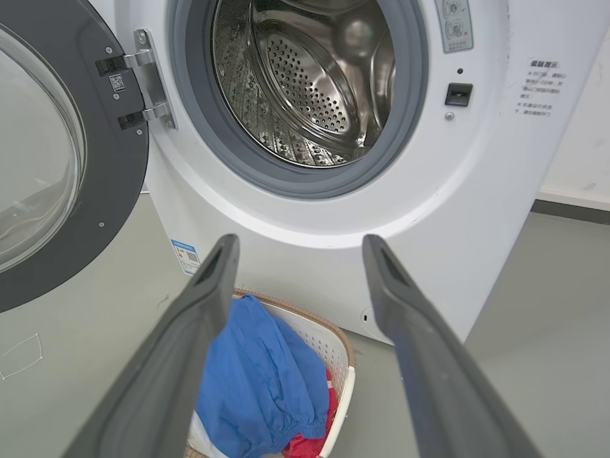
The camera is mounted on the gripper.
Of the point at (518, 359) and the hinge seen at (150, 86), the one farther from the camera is the point at (518, 359).
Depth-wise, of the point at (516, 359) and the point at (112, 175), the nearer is the point at (112, 175).
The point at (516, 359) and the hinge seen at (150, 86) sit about 799 mm from each other.
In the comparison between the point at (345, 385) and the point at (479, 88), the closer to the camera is the point at (479, 88).
